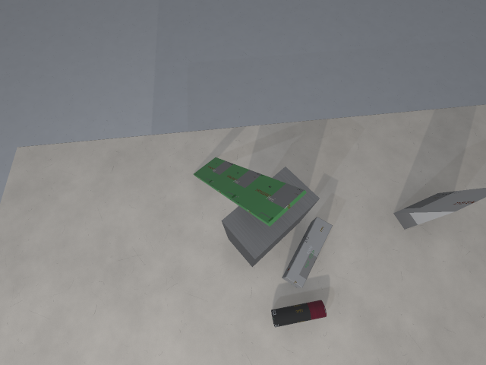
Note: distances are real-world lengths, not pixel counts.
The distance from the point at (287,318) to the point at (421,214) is 23.2 centimetres.
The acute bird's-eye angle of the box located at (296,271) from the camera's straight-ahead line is 33 degrees.
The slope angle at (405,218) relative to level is 90 degrees.
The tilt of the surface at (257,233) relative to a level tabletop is 0 degrees.
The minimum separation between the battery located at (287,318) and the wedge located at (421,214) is 17.5 centimetres.
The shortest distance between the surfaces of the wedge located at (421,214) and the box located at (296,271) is 11.7 centimetres.
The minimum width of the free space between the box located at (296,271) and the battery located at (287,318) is 2.0 centimetres.
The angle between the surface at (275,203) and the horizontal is 44 degrees.
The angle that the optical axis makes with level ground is 67 degrees.
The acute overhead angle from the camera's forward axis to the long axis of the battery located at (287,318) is 81 degrees.
